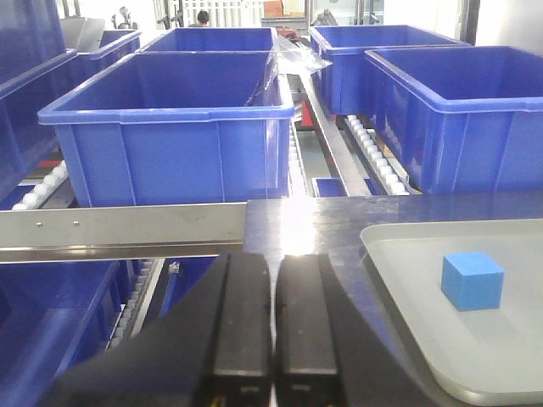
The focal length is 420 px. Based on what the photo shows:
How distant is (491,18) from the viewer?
1.218 meters

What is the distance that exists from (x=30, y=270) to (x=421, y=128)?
40.65 inches

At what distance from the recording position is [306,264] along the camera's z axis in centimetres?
11.0

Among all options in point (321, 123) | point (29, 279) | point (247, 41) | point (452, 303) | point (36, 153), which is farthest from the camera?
point (247, 41)

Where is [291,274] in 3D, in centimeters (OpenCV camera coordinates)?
(0.7, 2.2, 10.5)

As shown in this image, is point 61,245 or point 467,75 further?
point 467,75

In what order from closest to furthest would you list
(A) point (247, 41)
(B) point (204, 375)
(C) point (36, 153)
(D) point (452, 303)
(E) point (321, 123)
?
(B) point (204, 375)
(D) point (452, 303)
(C) point (36, 153)
(E) point (321, 123)
(A) point (247, 41)

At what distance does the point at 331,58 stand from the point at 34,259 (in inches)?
29.85

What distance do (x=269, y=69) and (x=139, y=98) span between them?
316 mm

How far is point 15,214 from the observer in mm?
624

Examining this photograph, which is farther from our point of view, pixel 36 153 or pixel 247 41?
pixel 247 41

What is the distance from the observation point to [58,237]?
646 mm

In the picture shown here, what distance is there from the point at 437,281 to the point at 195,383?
1.252ft

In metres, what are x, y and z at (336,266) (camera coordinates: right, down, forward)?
(0.076, 0.085, 0.437)

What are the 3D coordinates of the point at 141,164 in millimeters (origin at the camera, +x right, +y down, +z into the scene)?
(-176, -30, 609)

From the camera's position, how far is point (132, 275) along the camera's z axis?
122.6 centimetres

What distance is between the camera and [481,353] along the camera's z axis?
30.8 cm

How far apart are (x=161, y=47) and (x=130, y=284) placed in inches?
27.00

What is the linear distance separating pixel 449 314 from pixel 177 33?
1.240 meters

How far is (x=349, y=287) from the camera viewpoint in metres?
0.403

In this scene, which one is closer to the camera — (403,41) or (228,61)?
(228,61)

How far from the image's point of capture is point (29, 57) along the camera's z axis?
2.614 ft

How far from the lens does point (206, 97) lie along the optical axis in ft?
3.319
